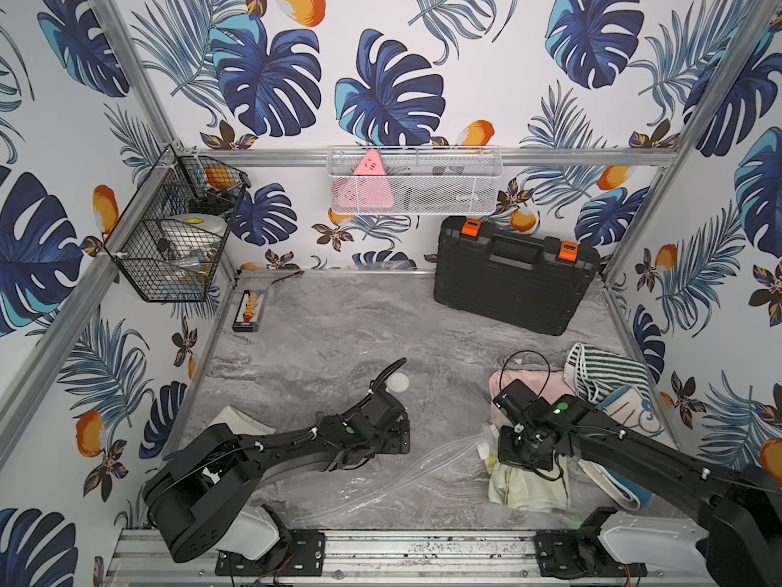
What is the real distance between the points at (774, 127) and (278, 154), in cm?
99.2
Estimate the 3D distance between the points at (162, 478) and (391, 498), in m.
0.484
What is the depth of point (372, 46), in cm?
78.1
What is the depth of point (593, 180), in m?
1.020
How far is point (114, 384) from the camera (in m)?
0.768
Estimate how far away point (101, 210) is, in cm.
72.1
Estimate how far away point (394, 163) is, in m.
0.939
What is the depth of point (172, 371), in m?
0.985
